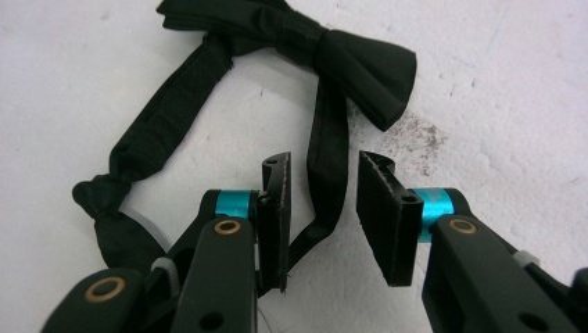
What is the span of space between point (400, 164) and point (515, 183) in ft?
0.151

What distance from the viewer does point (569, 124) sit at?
0.125 metres

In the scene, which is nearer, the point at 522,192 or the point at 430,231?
the point at 430,231

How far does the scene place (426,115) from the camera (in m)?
0.126

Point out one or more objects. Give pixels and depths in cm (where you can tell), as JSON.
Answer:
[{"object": "black bow tie", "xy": [325, 47]}, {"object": "strap", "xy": [325, 139], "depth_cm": 11.5}]

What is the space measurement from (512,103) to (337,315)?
113 mm

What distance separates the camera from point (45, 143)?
0.123 meters

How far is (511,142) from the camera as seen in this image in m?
0.123

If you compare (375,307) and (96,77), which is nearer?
(375,307)

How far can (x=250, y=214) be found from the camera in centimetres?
7.7

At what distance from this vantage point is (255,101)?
127 mm

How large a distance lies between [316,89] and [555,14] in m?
0.116

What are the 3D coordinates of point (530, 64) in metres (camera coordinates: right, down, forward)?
(0.104, -0.044, 0.131)

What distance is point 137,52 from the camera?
13.2 cm

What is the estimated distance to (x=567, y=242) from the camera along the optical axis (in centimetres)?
11.4

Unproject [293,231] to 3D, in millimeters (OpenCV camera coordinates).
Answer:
(0, 25, 115)
